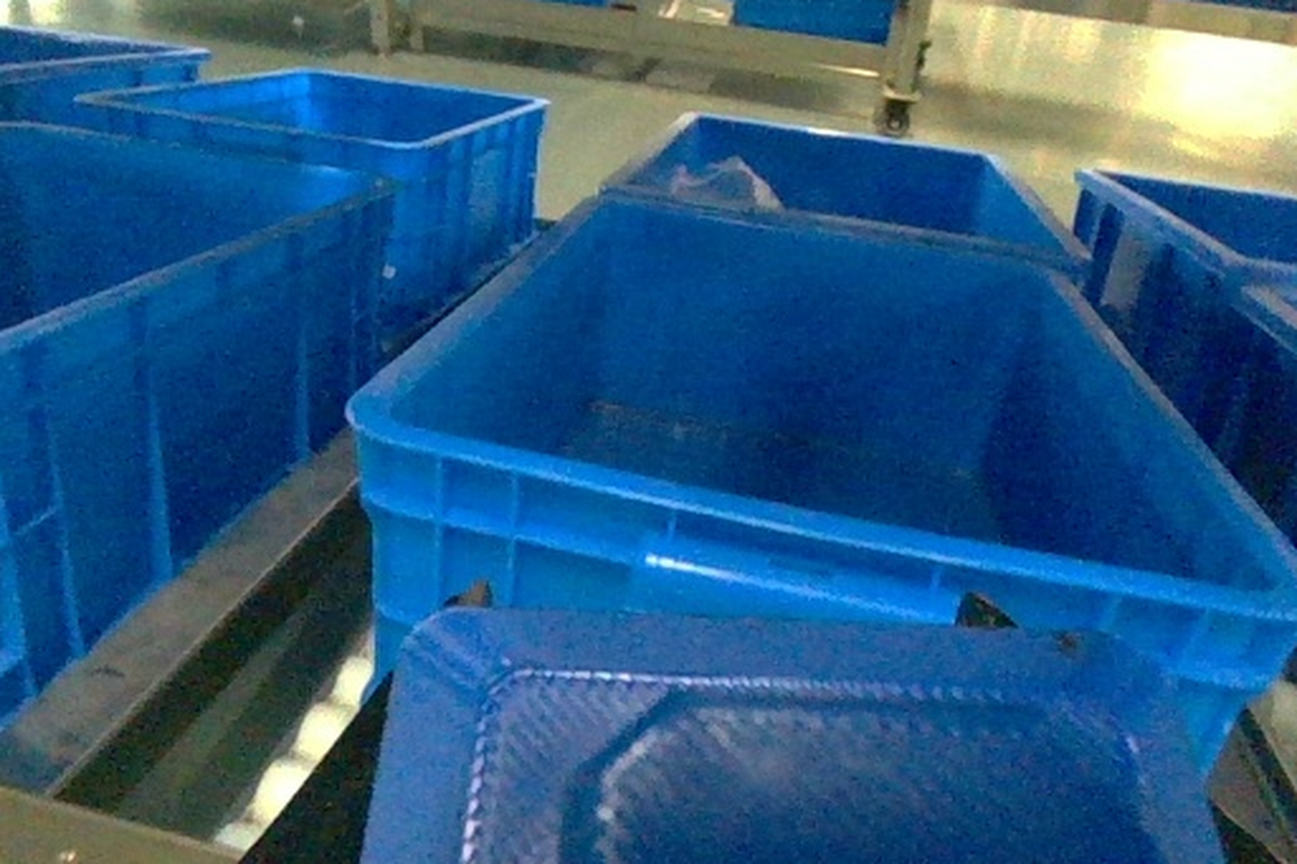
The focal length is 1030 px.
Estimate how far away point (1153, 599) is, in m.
0.301
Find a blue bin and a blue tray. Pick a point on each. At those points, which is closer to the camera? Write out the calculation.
Blue bin: pixel (697, 411), depth ≈ 75.2 cm
Blue tray: pixel (844, 753), depth ≈ 6.4 cm
Depths: 6.4 < 75.2
Closer to the camera: blue tray
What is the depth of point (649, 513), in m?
0.320
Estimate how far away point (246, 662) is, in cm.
47.9
